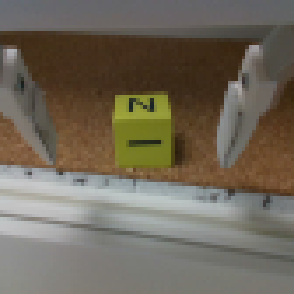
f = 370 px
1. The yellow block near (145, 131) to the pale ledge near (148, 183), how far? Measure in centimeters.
~3.2 centimetres
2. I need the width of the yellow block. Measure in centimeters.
~3.2 centimetres
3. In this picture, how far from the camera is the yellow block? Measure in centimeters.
~21.1 centimetres
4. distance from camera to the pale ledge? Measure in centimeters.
~21.9 centimetres
